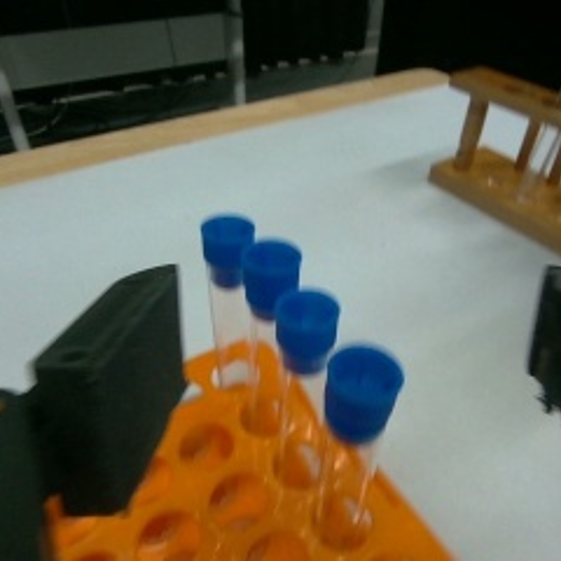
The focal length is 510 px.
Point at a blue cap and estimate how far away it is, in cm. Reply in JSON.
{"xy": [363, 384], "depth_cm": 11.0}
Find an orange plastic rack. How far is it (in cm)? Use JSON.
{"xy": [216, 508], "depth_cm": 15.5}
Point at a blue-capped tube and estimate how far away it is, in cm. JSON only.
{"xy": [225, 227], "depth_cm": 15.5}
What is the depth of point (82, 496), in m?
0.072
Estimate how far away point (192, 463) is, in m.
0.166
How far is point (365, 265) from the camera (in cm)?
32.5
